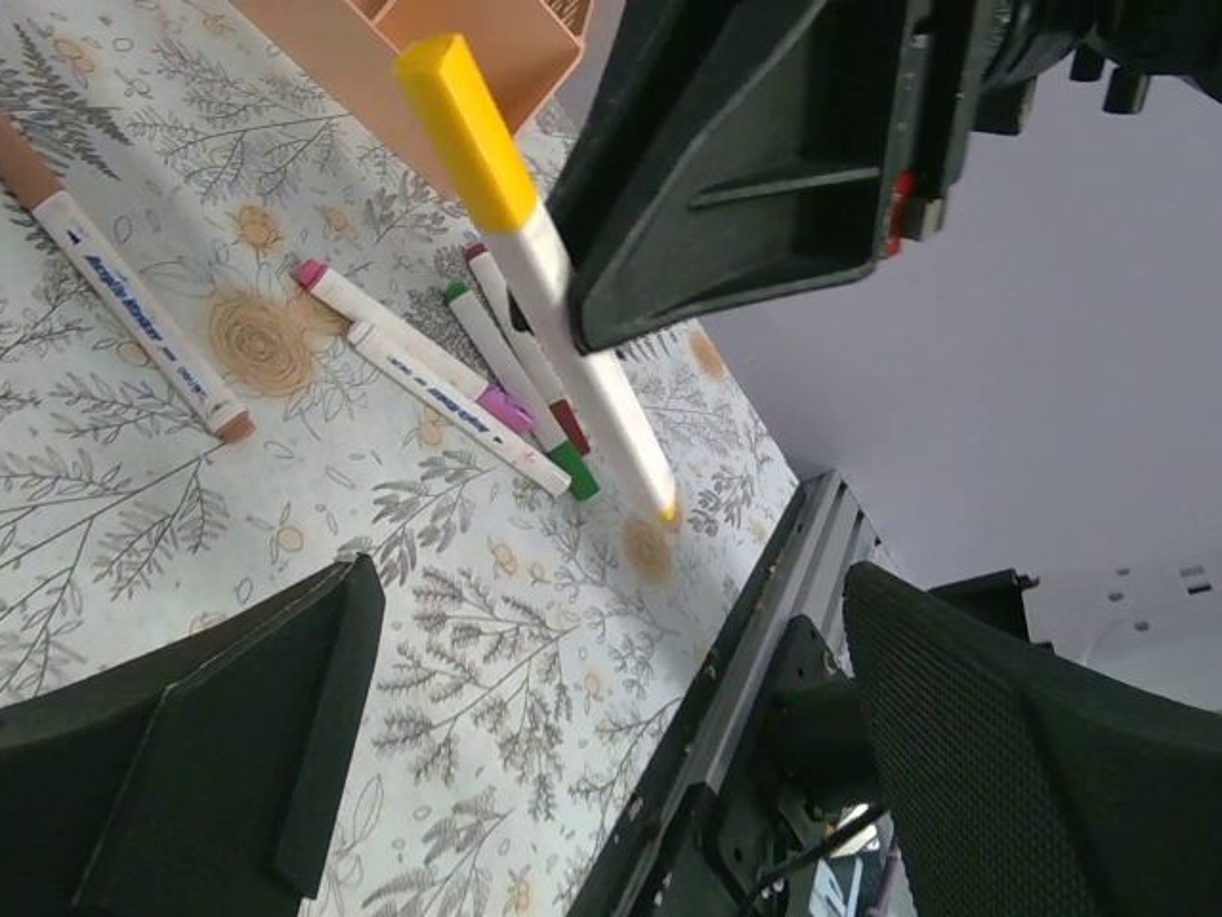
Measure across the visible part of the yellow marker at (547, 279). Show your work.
Actual size ≈ 1.2 cm
Opposite edges: (513, 297), (571, 268)
Size in pixels = sqrt((571 - 513)^2 + (297 - 268)^2) = 65 px
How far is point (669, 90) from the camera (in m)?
0.168
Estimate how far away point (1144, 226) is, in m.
0.573
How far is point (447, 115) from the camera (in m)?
0.126
